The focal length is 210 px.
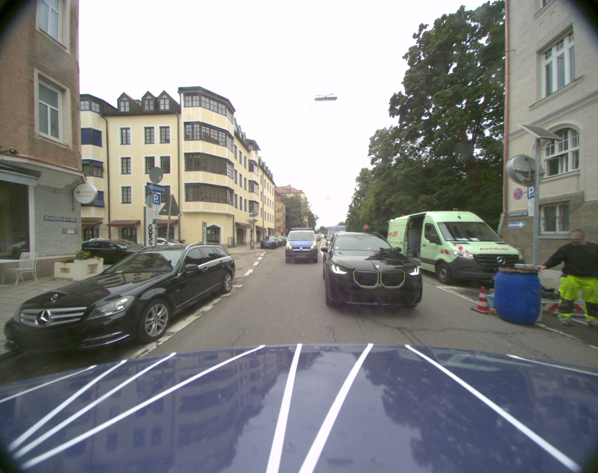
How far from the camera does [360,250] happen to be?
21.8ft

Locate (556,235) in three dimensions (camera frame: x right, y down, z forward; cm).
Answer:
(1082, -12, 887)

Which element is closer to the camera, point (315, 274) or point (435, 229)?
point (435, 229)

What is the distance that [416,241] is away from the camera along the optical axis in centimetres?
982

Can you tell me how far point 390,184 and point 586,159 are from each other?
15982mm

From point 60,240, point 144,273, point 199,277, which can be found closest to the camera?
point 199,277

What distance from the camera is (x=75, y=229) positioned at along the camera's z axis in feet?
27.0

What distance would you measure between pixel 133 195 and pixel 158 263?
2438cm

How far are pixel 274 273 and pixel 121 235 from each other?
2321cm

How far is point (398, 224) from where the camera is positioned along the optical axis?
10.5 meters

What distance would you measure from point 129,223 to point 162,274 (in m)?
22.8

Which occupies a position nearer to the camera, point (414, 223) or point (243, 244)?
point (414, 223)

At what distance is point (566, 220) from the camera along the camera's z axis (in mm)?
8592

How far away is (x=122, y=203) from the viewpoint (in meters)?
23.0

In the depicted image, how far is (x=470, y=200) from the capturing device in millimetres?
19448

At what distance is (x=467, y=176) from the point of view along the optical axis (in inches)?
850

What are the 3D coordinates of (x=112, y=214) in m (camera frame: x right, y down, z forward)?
(-20.58, -2.67, 22.98)

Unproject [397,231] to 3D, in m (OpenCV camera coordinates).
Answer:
(4.88, -0.35, 10.54)

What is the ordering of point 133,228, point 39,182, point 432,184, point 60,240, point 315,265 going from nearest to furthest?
point 39,182, point 60,240, point 315,265, point 432,184, point 133,228

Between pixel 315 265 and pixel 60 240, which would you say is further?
pixel 315 265

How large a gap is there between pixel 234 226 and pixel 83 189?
18376mm

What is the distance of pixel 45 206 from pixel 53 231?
35.8 inches

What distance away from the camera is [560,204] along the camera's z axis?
8.58m
